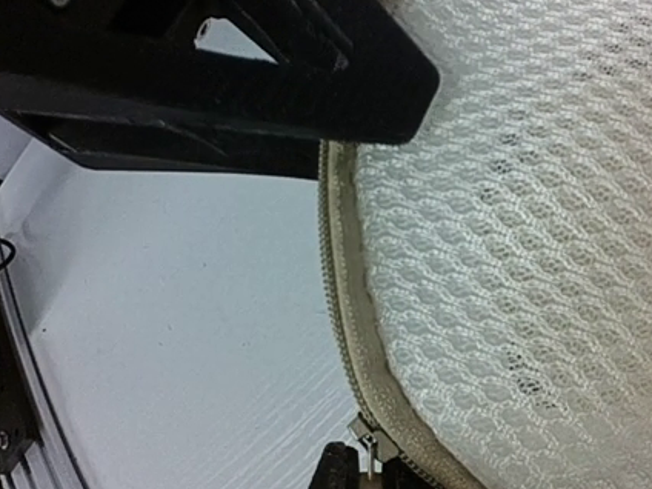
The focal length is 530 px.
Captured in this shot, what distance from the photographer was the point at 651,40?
3.02 inches

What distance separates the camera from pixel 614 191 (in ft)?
0.244

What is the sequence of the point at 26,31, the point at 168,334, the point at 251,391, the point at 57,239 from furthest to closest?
the point at 57,239 → the point at 168,334 → the point at 251,391 → the point at 26,31

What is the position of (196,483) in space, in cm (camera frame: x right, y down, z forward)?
(-7.4, 13.5, 27.3)

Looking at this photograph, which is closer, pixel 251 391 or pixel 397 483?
pixel 397 483

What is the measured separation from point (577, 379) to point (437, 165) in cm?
4.4

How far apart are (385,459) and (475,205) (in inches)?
1.74

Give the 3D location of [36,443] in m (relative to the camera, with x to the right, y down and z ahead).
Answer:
(-0.213, 0.148, 0.332)

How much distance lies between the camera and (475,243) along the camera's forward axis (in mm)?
84

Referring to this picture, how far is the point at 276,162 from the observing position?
0.107m

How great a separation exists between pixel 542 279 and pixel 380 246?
0.029 m

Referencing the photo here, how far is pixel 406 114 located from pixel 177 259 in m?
0.262

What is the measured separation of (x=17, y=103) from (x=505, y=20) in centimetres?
8.8

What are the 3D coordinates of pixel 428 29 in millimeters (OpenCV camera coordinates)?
(20, -42, 97)

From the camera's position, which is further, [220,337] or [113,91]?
[220,337]

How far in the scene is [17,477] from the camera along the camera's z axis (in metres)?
0.334

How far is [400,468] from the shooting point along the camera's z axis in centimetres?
8.3

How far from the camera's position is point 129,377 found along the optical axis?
0.316 m

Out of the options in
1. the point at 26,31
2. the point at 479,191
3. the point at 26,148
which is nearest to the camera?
the point at 26,31

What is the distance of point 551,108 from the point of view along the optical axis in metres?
0.083

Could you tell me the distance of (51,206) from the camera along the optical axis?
0.411 m

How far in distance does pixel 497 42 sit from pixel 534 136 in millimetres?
21

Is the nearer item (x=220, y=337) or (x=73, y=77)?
(x=73, y=77)
